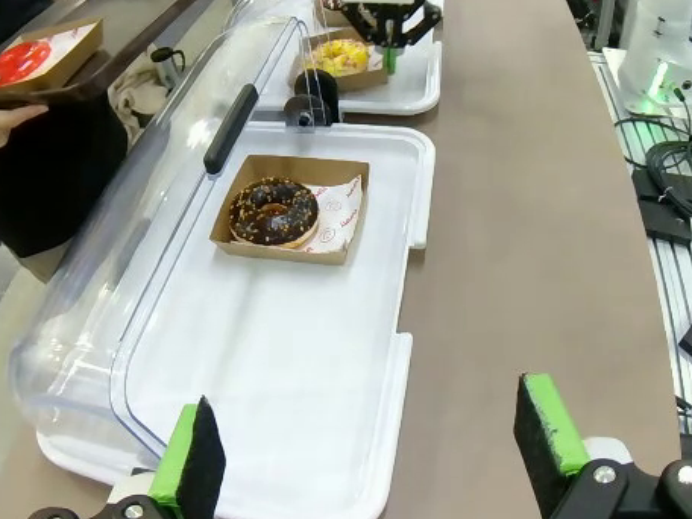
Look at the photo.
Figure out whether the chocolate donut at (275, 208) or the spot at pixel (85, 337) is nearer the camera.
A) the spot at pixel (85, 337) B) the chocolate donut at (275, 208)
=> A
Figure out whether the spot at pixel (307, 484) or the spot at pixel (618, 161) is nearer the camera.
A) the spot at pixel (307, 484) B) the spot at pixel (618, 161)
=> A
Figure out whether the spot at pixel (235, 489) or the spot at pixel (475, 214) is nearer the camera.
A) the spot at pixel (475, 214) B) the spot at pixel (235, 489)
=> B
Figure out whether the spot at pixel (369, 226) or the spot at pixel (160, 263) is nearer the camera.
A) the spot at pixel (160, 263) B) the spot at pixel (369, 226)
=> A
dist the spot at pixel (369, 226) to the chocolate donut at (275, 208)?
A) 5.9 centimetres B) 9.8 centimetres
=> B
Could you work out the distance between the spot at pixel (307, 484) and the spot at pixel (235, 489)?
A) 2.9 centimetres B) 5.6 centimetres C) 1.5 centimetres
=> B
